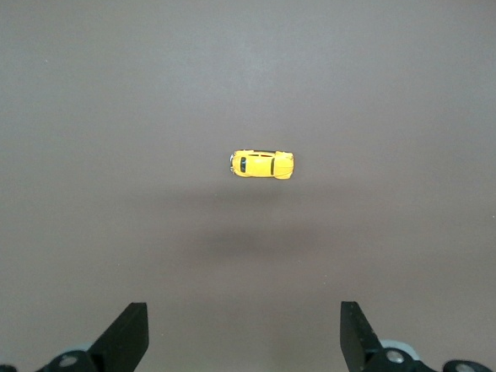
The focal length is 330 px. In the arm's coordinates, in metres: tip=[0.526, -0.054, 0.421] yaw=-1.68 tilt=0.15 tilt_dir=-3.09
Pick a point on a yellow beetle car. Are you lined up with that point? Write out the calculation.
Yellow beetle car: pixel (249, 163)
Going straight down, the gripper lands at: (253, 165)
Gap right in the picture ≈ -0.007 m
Gap up in the picture ≈ 0.003 m
Picture right, in the arm's axes = (cos(yaw), sin(yaw)) = (cos(-1.68), sin(-1.68)) = (-0.109, -0.994)
Picture up, in the arm's axes = (-sin(yaw), cos(yaw)) = (0.994, -0.109)
Move = gap right × picture right + gap up × picture up = -0.007 × (-0.109, -0.994) + 0.003 × (0.994, -0.109) = (0.004, 0.007) m
Target = tip + move = (0.526, -0.054) + (0.004, 0.007) = (0.530, -0.047) m
Length of the move = √(0.004² + 0.007²) = 0.008 m
Lined up (within 0.02 m)? 0.008 < 0.02, so yes
